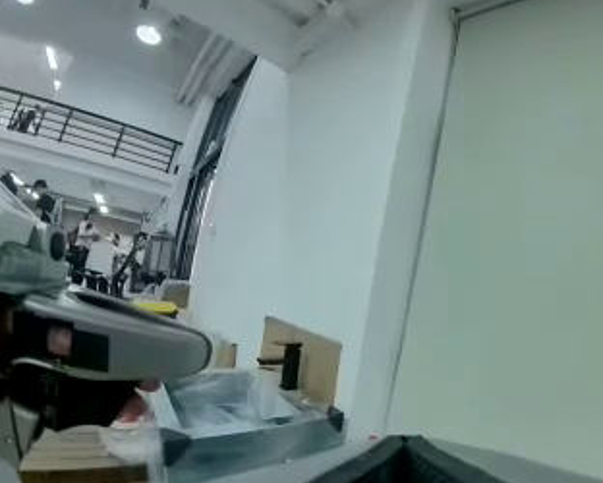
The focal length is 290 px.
Can you tell how far the spot at x=455, y=85 is from the camera?
A: 108.4 cm B: 70.7 cm
Answer: A
does the spot at x=153, y=228 sit further than 990 cm away from the lens
A: No B: Yes
Answer: A
If I'm looking through this camera, how far away is the spot at x=534, y=203?
A: 68.0 cm B: 137.5 cm
Answer: A
Please compare the spot at x=292, y=426 and the spot at x=159, y=199 and say which is nearer to the camera.
A: the spot at x=292, y=426 B: the spot at x=159, y=199
Answer: A
Of the two, the spot at x=416, y=97 and the spot at x=240, y=342, which is closest to the camera?
A: the spot at x=240, y=342 B: the spot at x=416, y=97
Answer: B
dist the spot at x=153, y=228 to the spot at x=159, y=199?
A: 196.2 cm B: 117.9 cm C: 70.9 cm
Answer: B
